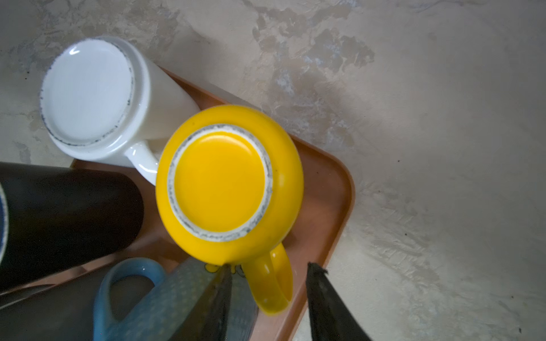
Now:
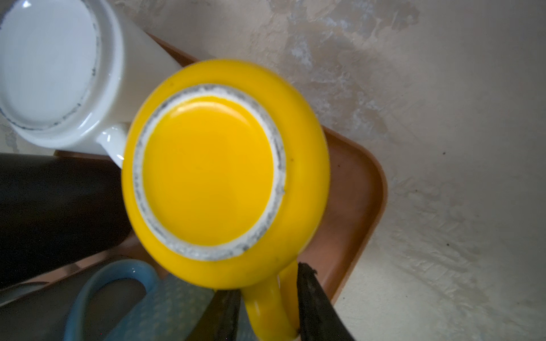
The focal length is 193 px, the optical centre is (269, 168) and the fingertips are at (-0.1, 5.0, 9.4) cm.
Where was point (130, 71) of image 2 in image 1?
[154, 102]
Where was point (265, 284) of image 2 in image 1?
[261, 257]
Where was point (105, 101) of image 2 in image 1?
[134, 124]
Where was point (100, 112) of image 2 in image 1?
[130, 132]
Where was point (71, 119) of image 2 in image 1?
[108, 137]
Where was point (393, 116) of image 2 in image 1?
[358, 133]
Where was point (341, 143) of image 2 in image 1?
[318, 155]
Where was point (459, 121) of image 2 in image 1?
[409, 136]
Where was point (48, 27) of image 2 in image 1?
[91, 69]
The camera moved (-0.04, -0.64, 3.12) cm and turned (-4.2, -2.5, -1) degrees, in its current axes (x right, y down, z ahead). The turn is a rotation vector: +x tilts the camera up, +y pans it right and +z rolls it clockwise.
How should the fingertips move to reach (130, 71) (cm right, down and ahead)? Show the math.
Same point in image 1: (154, 102)
Lens distortion: small
Corrected for the turn = (154, 102) rotated by (4.2, 2.5, 1) degrees = (163, 86)
Shift in x = 163 − 130 = 33 px
Pixels from centre = 163 − 269 = -106 px
Depth = (focal length × move right − pixels from centre × move ahead) / shift = (193 × (-0.04) − (-106) × 3.12) / 33 = (-7.72 − (-330.72)) / 33 = 323 / 33 = 9.8 cm
Right of the camera ≈ -7.1 cm
Down from the camera ≈ -4.6 cm
Offset = (right, down, depth) − fingertips = (-7.1, -4.6, 9.8) − (-0.1, 5.0, 9.4) = (-7.0, -9.6, 0.4) cm
If I closed now, would that point be between the fingertips? no
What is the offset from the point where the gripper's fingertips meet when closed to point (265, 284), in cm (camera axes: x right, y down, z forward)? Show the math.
Same point in image 1: (261, 257)
Lens distortion: small
Corrected for the turn = (261, 257) rotated by (4.2, 2.5, 1) degrees = (268, 240)
Shift in y = 240 − 284 = -44 px
Pixels from centre = 240 − 168 = 72 px
Depth = (focal length × move down − pixels from centre × move ahead) / shift = (193 × (-0.64) − 72 × 3.12) / (-44) = (-123.52 − 224.64) / (-44) = -348.16 / (-44) = 7.9 cm
Right of the camera ≈ -0.2 cm
Down from the camera ≈ 4.5 cm
Offset = (right, down, depth) − fingertips = (-0.2, 4.5, 7.9) − (-0.1, 5.0, 9.4) = (-0.1, -0.5, -1.5) cm
If I closed now, would that point be between the fingertips? maybe
